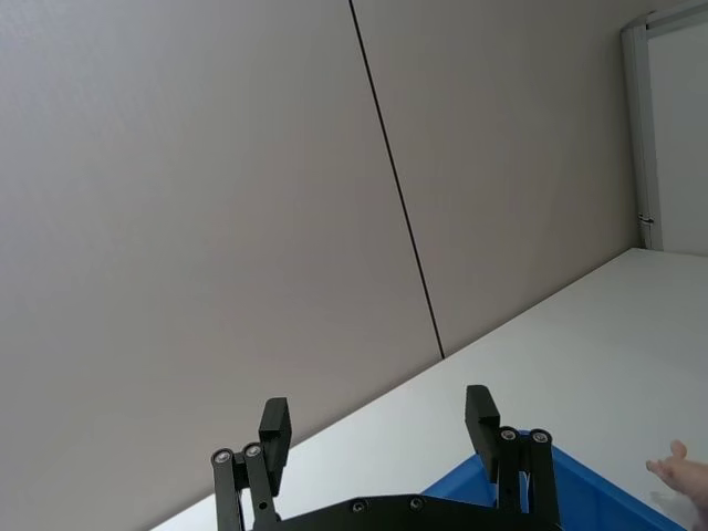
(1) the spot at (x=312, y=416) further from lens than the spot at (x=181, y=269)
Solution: yes
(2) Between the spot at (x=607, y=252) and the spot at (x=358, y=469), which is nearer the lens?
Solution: the spot at (x=358, y=469)
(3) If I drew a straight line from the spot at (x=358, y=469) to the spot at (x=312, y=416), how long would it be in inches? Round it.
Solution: around 4 inches
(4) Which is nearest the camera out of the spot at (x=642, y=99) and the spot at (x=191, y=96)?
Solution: the spot at (x=191, y=96)
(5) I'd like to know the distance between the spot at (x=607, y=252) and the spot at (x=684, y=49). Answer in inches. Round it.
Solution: around 12 inches
